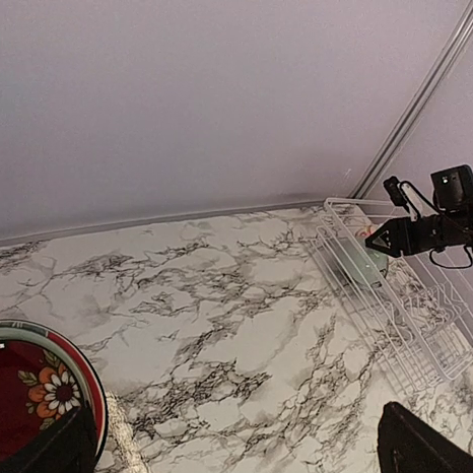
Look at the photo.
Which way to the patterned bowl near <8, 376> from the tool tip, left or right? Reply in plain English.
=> To reach the patterned bowl near <8, 376>, the hand has to go left.
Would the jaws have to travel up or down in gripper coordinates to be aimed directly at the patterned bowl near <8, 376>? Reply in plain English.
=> In the gripper frame, the vertical direction toward the patterned bowl near <8, 376> is down.
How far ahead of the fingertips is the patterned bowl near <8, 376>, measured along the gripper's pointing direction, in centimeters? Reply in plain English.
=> Depth-wise, along the approach, the patterned bowl near <8, 376> lies in front of the fingers by 15.1 cm.
